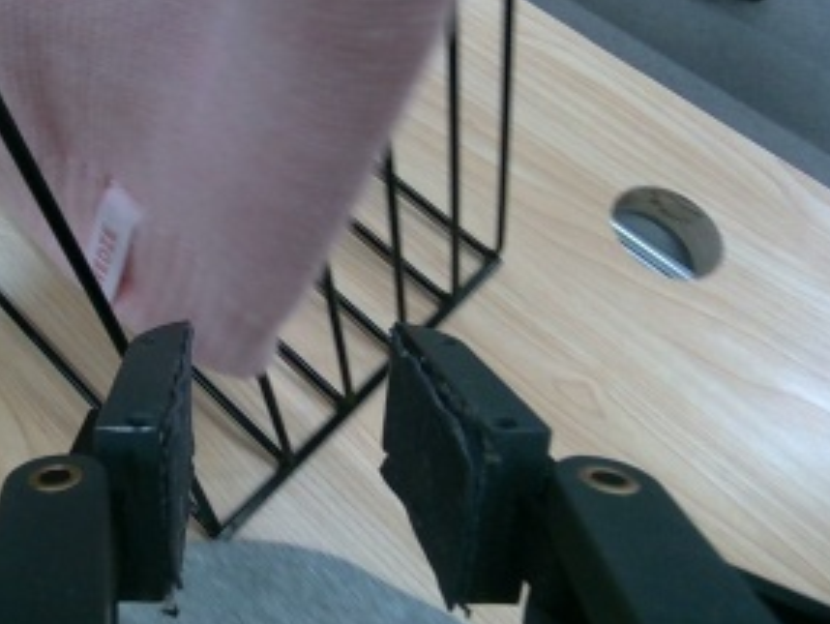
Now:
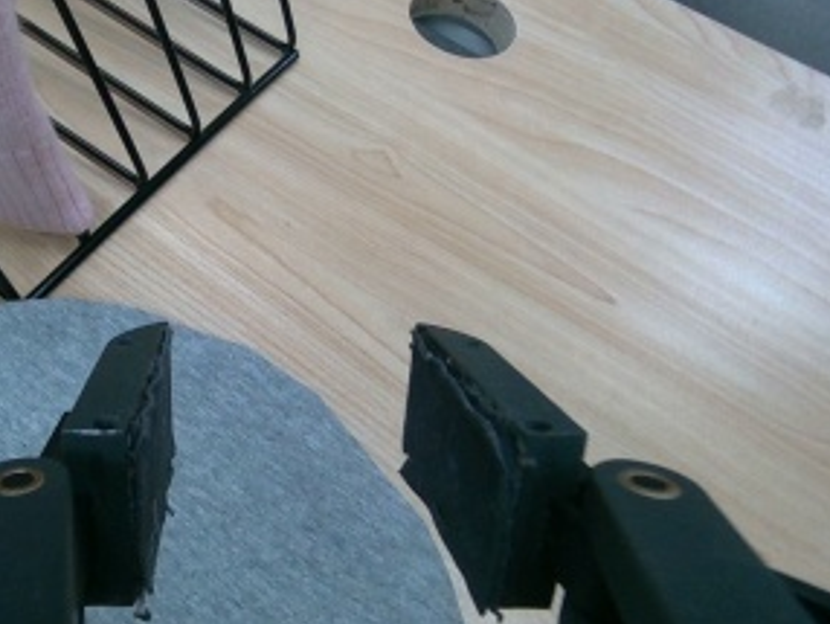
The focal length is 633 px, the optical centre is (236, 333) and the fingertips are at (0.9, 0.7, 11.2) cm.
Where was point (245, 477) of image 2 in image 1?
out of view
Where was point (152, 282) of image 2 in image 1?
[349, 518]
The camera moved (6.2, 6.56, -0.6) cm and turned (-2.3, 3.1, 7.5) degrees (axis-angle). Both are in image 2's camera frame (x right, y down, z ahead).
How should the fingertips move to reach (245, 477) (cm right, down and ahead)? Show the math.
In image 1: out of view, so can't triangulate
Estimated depth ≈ 18.8 cm
Right of the camera = (x - centre x) * depth / focal length = (245 - 236) * 18.8 / 633 = 0.3 cm
Down from the camera = (y - centre y) * depth / focal length = (477 - 333) * 18.8 / 633 = 4.3 cm
Offset = (right, down, depth) - fingertips = (0.3, 4.3, 18.8) - (0.9, 0.7, 11.2) = (-0.6, 3.6, 7.6) cm
If I closed now, would that point be between the fingertips? no
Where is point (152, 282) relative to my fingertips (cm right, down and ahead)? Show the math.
In image 1: (349, 518)
Lens distortion: small
Without the rotation = (349, 518) rotated by (2.3, -3.1, -7.5) degrees = (334, 476)
Disparity in y = 476 - 282 = 194 px
Pixels from centre = 476 - 333 = 143 px
Depth = (focal length * move down - pixels from centre * move ahead) / disparity = (633 * 6.56 - 143 * (-0.6)) / 194 = (4152.48 - (-85.8)) / 194 = 4238.28 / 194 = 21.8 cm
Right of the camera = (x - centre x) * depth / focal length = (152 - 236) * 21.8 / 633 = -2.9 cm
Down from the camera = (y - centre y) * depth / focal length = (282 - 333) * 21.8 / 633 = -1.8 cm
Offset = (right, down, depth) - fingertips = (-2.9, -1.8, 21.8) - (0.9, 0.7, 11.2) = (-3.8, -2.5, 10.6) cm
If I closed now, would that point be between the fingertips? no
